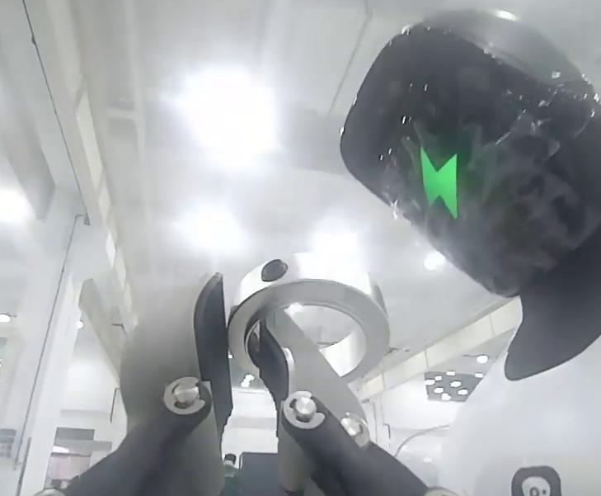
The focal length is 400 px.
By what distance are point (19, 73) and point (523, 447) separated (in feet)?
16.429

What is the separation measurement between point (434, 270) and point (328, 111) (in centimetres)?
312.9

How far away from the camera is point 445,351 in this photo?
7.760 meters

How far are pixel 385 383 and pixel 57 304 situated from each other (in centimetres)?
636.7

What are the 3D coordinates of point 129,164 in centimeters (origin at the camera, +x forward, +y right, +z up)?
(522.7, -226.9, 112.4)

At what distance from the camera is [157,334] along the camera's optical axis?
0.348 feet

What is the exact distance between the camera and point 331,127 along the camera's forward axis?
5.453 m

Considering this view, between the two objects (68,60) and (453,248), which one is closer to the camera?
(453,248)

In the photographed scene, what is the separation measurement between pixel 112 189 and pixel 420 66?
5845mm

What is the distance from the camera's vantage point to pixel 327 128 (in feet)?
17.861

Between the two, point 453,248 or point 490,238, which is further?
point 453,248

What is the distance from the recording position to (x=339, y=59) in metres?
4.801

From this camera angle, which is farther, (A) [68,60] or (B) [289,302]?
(A) [68,60]

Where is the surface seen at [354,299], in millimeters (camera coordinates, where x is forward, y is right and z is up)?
(123, 17, -16)

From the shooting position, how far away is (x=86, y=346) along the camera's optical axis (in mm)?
6669

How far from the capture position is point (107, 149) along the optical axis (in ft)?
16.538

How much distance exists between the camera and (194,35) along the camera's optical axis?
4.369 meters
